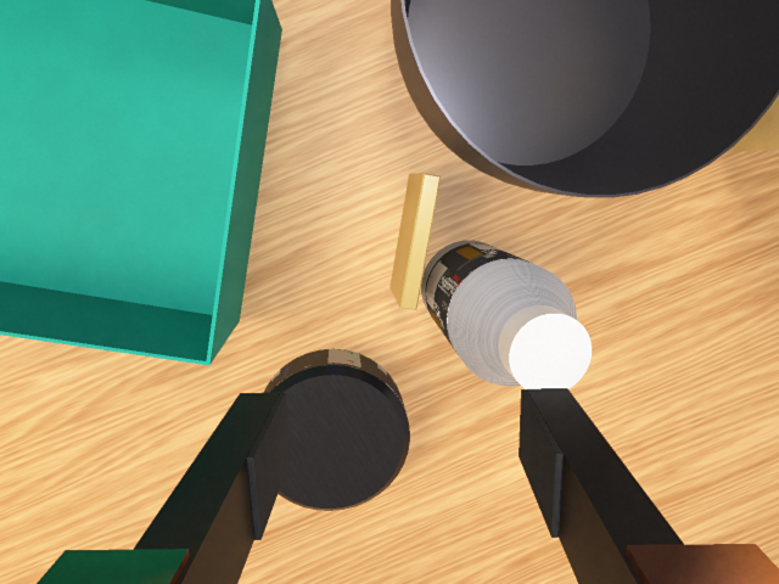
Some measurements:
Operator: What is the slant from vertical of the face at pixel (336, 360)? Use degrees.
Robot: 2
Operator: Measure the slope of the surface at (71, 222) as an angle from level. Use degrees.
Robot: 0
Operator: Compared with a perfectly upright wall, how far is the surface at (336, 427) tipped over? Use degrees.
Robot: 90
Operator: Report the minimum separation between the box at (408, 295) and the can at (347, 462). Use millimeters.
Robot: 41
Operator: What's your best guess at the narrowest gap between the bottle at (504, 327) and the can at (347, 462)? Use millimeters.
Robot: 41
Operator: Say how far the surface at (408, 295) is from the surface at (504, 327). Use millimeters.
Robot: 67
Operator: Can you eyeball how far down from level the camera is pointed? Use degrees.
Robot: 77
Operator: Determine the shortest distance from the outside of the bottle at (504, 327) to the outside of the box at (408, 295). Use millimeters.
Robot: 9
